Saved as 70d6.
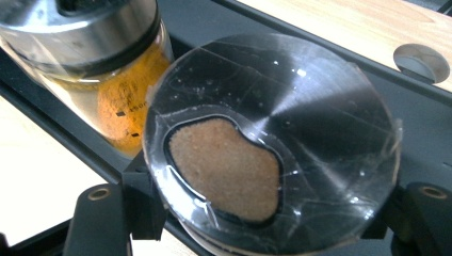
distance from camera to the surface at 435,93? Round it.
8 inches, roughly.
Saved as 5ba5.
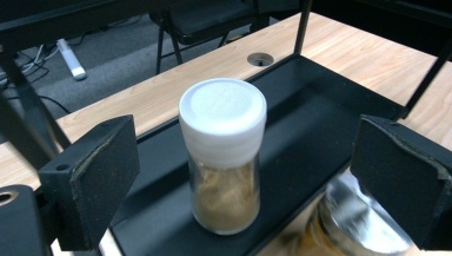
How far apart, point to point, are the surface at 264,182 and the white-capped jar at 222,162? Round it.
About 5 inches, straight-line.
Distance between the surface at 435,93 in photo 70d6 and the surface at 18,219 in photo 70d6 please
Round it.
About 14 inches, straight-line.
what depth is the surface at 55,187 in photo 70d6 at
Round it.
7 inches, roughly.
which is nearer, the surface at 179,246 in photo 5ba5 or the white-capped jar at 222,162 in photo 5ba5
The white-capped jar at 222,162 in photo 5ba5 is closest.
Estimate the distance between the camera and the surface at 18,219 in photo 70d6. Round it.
The surface at 18,219 in photo 70d6 sits about 6 inches away.
